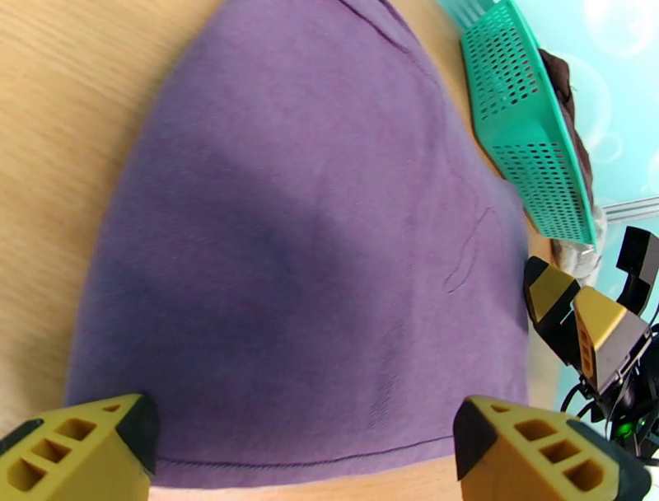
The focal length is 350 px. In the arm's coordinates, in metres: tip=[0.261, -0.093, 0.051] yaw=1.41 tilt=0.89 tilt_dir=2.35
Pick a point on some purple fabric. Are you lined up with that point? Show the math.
Purple fabric: at (305, 278)
Where the gripper would land, going straight down: (259, 401)
Error right in the picture ≈ 0.018 m
Error up in the picture ≈ 0.046 m
Picture right, in the arm's axes = (cos(yaw), sin(yaw)) = (cos(1.41), sin(1.41)) = (0.160, 0.987)
Picture up, in the arm's axes = (-sin(yaw), cos(yaw)) = (-0.987, 0.160)
Move = error right × picture right + error up × picture up = 0.018 × (0.160, 0.987) + 0.046 × (-0.987, 0.160) = (-0.043, 0.025) m
Target = tip + move = (0.261, -0.093) + (-0.043, 0.025) = (0.218, -0.068) m
Distance to move = √((-0.043)² + 0.025²) = 0.050 m
Lined up (within 0.02 m)? 0.050 ≥ 0.02, so no
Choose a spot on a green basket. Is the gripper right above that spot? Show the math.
Green basket: at (520, 129)
Where the gripper would land, going straight down: (259, 401)
Error right in the picture ≈ 0.240 m
Error up in the picture ≈ 0.196 m
Picture right, in the arm's axes = (cos(yaw), sin(yaw)) = (cos(1.41), sin(1.41)) = (0.160, 0.987)
Picture up, in the arm's axes = (-sin(yaw), cos(yaw)) = (-0.987, 0.160)
Move = error right × picture right + error up × picture up = 0.240 × (0.160, 0.987) + 0.196 × (-0.987, 0.160) = (-0.155, 0.268) m
Target = tip + move = (0.261, -0.093) + (-0.155, 0.268) = (0.106, 0.175) m
Distance to move = √((-0.155)² + 0.268²) = 0.310 m
Lined up (within 0.02 m)? 0.310 ≥ 0.02, so no
